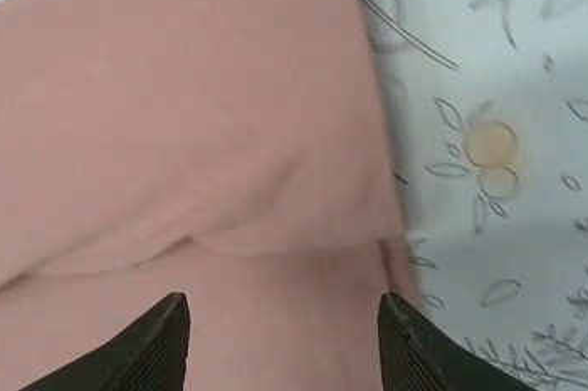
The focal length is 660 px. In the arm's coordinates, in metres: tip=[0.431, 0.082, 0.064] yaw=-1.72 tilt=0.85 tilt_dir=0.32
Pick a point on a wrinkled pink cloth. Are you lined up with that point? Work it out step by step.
Wrinkled pink cloth: pixel (150, 125)
Going straight down, the gripper lands at: (359, 270)
Offset right in the picture ≈ -0.073 m
Offset up in the picture ≈ 0.043 m
Picture right, in the arm's axes = (cos(yaw), sin(yaw)) = (cos(-1.72), sin(-1.72)) = (-0.149, -0.989)
Picture up, in the arm's axes = (-sin(yaw), cos(yaw)) = (0.989, -0.149)
Move = offset right × picture right + offset up × picture up = -0.073 × (-0.149, -0.989) + 0.043 × (0.989, -0.149) = (0.053, 0.066) m
Goal = tip + move = (0.431, 0.082) + (0.053, 0.066) = (0.484, 0.148) m
Length of the move = √(0.053² + 0.066²) = 0.085 m
Lined up (within 0.02 m)? 0.085 ≥ 0.02, so no
